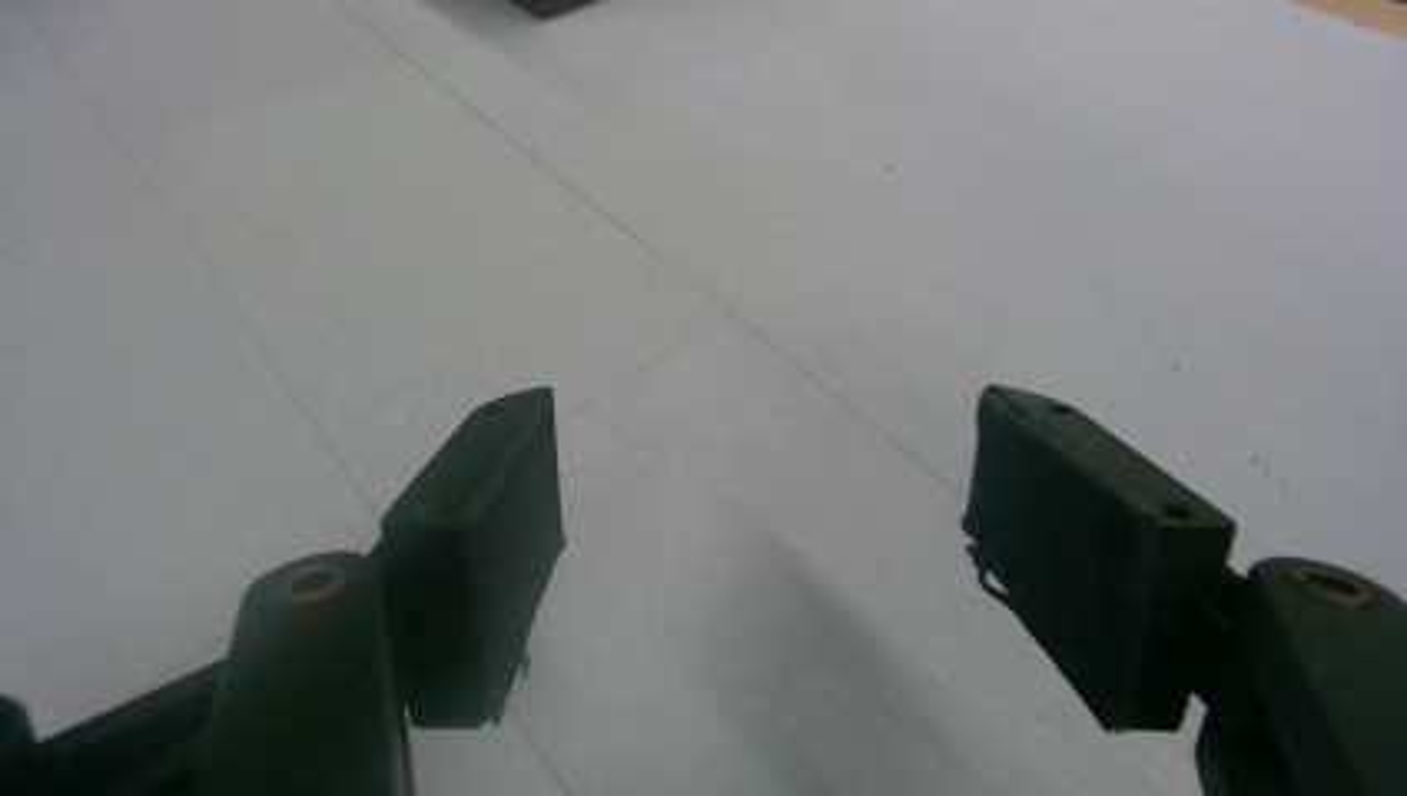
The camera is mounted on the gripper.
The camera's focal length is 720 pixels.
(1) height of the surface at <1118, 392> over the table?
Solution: 0.0 cm.
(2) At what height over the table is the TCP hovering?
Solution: 3.8 cm.
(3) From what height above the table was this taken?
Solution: 13.1 cm.
